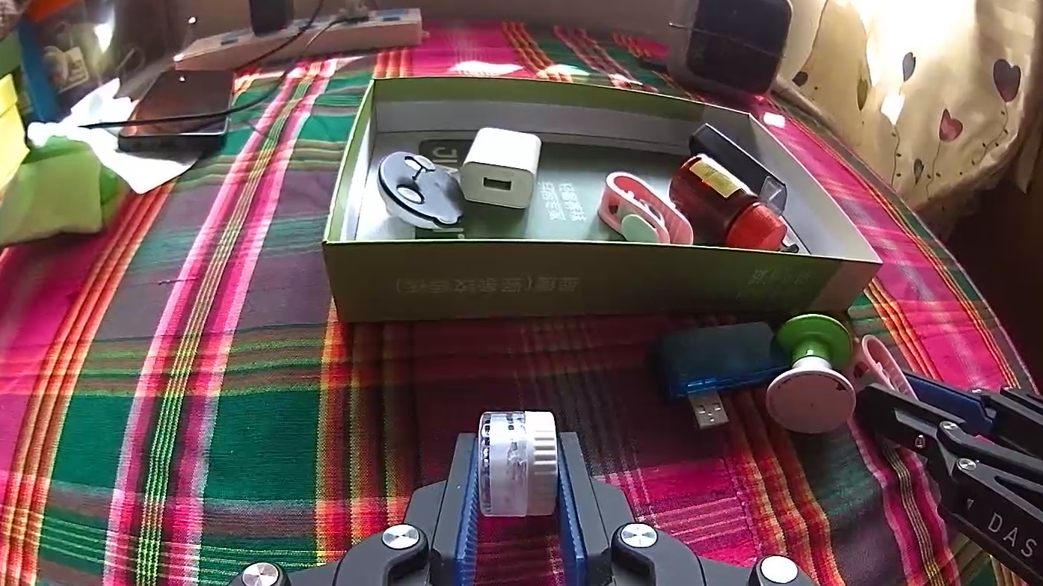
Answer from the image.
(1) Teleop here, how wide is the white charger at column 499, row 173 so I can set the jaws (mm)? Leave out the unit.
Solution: 32
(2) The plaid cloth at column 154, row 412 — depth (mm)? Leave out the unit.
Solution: 120
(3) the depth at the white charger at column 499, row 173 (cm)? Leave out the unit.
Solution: 19.1
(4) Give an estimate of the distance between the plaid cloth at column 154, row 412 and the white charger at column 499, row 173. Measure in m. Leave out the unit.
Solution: 0.166
